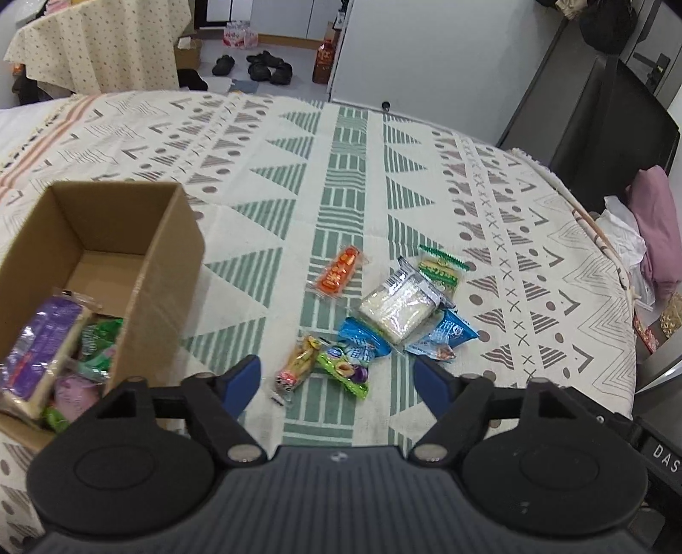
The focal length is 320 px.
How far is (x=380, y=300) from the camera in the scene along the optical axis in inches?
10.66

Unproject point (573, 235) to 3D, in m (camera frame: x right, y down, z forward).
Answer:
(0.389, -0.081, 0.413)

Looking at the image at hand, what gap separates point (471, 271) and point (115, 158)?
0.518 metres

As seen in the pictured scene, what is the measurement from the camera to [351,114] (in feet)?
1.697

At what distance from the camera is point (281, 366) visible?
24.7cm

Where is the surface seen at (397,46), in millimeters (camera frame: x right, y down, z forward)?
(277, -1092, 1144)

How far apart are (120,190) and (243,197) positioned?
165 mm

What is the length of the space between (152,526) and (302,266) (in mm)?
281

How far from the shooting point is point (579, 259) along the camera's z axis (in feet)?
1.286

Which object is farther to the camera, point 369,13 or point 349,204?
point 369,13

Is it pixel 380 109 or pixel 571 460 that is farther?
pixel 380 109

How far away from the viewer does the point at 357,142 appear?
46.4cm

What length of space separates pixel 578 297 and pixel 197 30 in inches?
136.96

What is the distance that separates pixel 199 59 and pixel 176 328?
81.99 inches

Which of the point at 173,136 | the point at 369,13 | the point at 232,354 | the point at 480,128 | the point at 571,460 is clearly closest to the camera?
the point at 571,460

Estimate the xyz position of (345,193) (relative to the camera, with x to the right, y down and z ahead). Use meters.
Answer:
(0.009, -0.114, 0.388)

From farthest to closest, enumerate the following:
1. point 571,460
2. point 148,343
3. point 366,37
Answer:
point 366,37
point 148,343
point 571,460

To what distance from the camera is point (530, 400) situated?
7.5cm

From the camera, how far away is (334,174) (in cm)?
40.7

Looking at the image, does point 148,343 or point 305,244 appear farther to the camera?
point 305,244

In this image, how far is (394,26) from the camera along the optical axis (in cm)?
106.3

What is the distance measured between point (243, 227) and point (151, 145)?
25.3cm

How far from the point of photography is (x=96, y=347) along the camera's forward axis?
18.4cm
